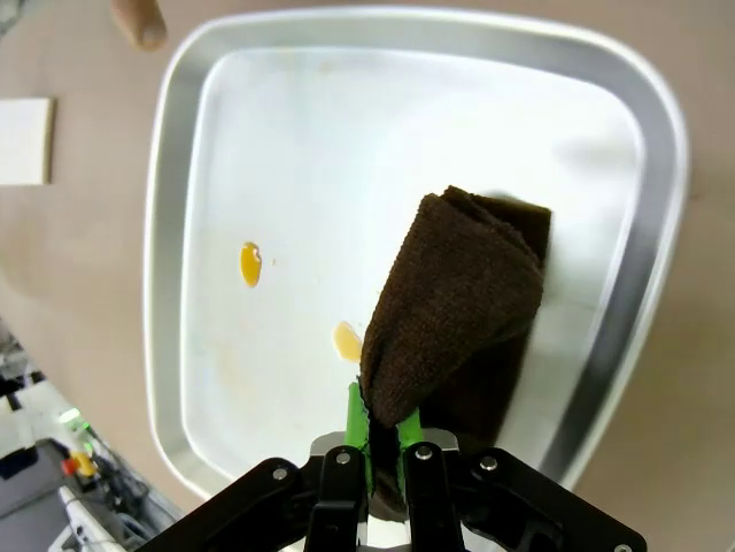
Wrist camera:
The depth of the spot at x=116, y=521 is 774 millimeters.
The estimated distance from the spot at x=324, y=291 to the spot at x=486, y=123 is 126 millimeters.
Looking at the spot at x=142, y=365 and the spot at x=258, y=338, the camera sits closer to the spot at x=258, y=338.
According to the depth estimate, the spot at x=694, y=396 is 154 millimeters from the camera.
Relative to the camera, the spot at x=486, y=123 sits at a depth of 180 millimeters.
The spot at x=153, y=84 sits 280 millimeters from the camera.
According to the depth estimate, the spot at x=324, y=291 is 239 millimeters from the camera.
